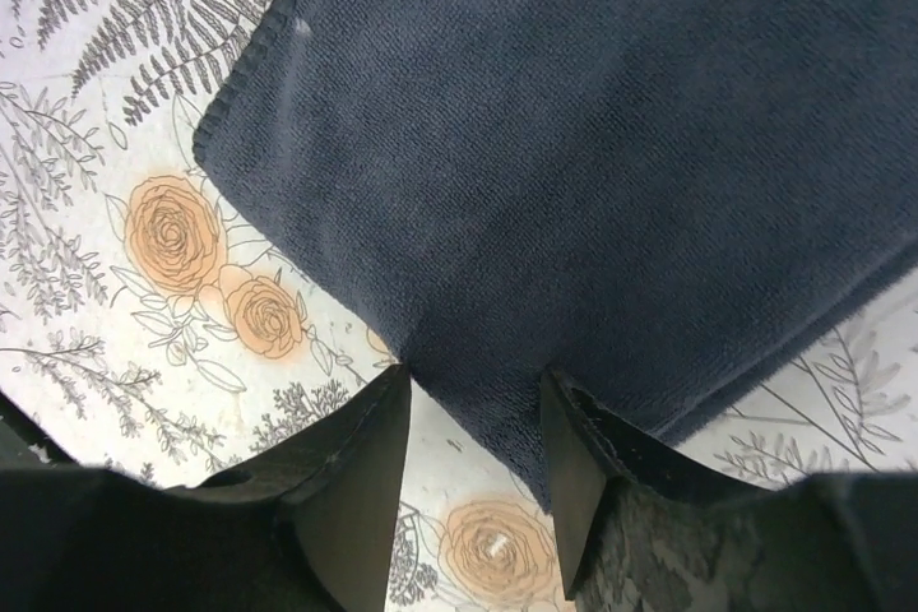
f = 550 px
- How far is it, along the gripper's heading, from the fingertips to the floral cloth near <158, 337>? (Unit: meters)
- about 0.034 meters
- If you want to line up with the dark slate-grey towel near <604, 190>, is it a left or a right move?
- right
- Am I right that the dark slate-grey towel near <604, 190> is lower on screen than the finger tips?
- no
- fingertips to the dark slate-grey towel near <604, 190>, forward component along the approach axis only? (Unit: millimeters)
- about 23 millimeters
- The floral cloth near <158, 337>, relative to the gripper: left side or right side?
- left
